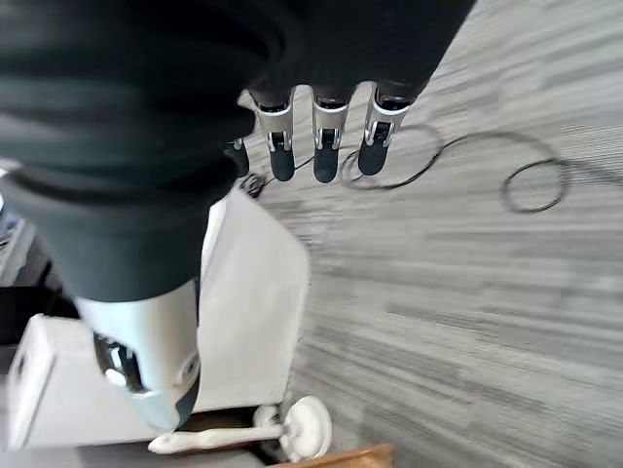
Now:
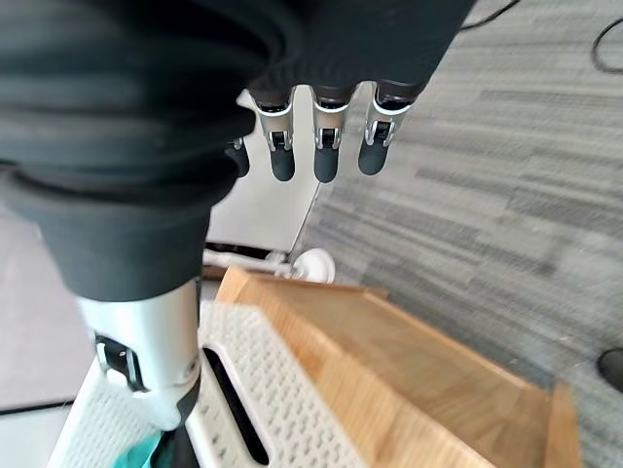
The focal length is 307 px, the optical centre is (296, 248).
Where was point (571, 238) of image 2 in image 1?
[549, 368]
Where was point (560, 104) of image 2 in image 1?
[493, 241]
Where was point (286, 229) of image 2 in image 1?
[274, 379]
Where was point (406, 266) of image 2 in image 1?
[401, 411]
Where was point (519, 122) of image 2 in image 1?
[463, 259]
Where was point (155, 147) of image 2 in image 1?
on the gripper
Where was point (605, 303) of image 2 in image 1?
[606, 437]
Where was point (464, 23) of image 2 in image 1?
[396, 183]
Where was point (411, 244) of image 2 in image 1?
[400, 385]
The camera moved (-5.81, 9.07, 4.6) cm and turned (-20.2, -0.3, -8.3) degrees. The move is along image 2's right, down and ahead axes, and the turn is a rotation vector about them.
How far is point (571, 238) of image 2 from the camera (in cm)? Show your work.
Same point in image 1: (549, 368)
Lens distortion: small
Corrected for the turn = (549, 368) rotated by (20.2, 0.3, 8.3) degrees = (519, 286)
Parallax in x = 519 − 571 = -52 px
Pixels from centre = 519 − 296 = 223 px
Depth = (focal length × move right − pixels from centre × move ahead) / parallax = (307 × (-5.81) − 223 × 4.6) / (-52) = (-1783.67 − 1025.8) / (-52) = -2809.47 / (-52) = 54.0 cm
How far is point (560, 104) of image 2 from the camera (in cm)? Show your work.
Same point in image 1: (493, 241)
Lens distortion: small
Corrected for the turn = (493, 241) rotated by (20.2, 0.3, 8.3) degrees = (514, 159)
Parallax in y = 159 − 104 = 55 px
Pixels from centre = 159 − 248 = -89 px
Depth = (focal length × move down − pixels from centre × move ahead) / parallax = (307 × 9.07 − (-89) × 4.6) / 55 = (2784.49 − (-409.4)) / 55 = 3193.89 / 55 = 58.1 cm
